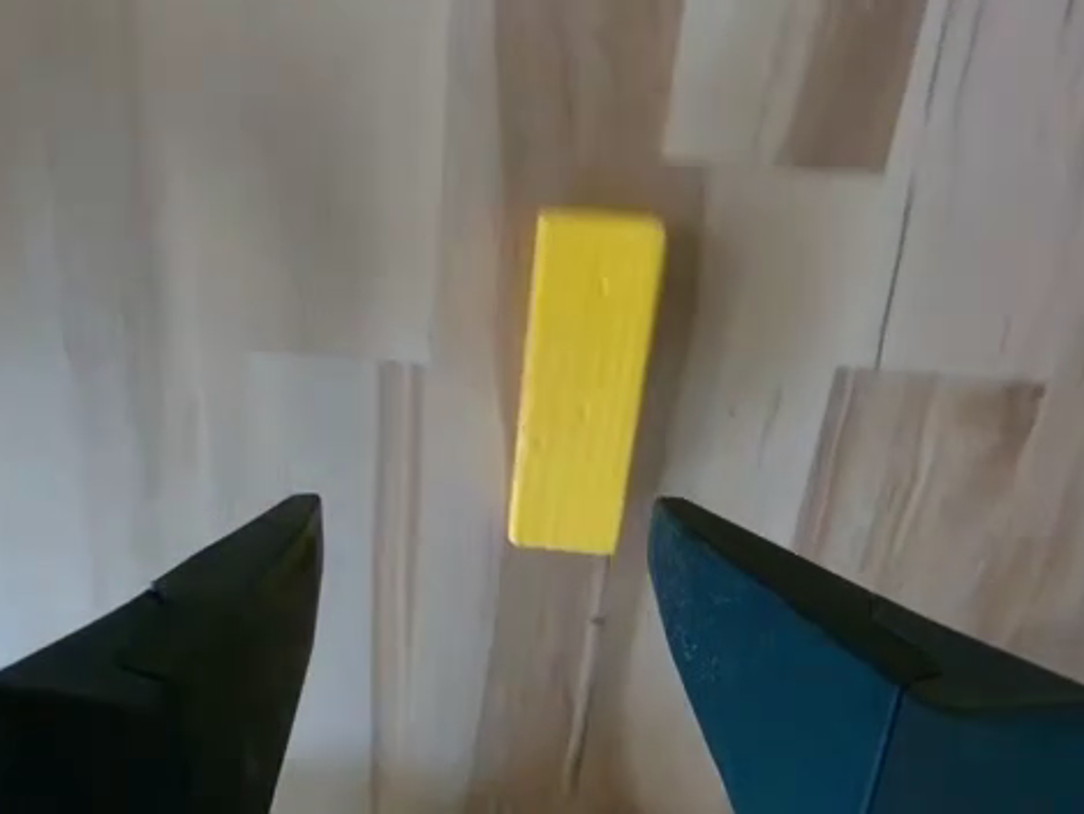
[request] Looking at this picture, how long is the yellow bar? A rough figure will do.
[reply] 0.07 m
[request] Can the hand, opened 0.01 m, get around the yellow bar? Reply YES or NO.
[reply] NO
